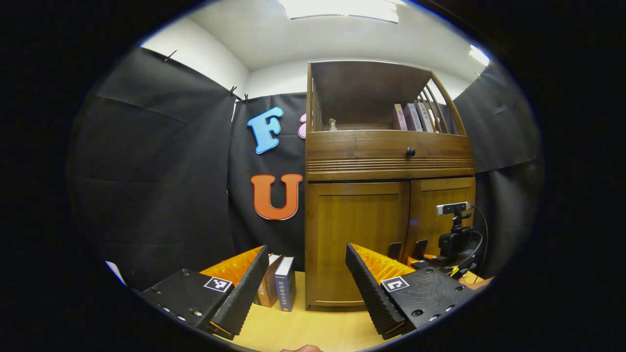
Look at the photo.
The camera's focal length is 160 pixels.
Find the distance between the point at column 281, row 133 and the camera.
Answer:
103.3 cm.
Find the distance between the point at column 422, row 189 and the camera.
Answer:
36.6 cm.
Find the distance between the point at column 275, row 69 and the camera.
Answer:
153.2 cm.
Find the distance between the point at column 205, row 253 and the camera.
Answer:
66.8 cm.
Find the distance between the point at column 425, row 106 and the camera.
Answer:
62.1 cm.
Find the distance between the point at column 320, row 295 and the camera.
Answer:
39.3 cm.
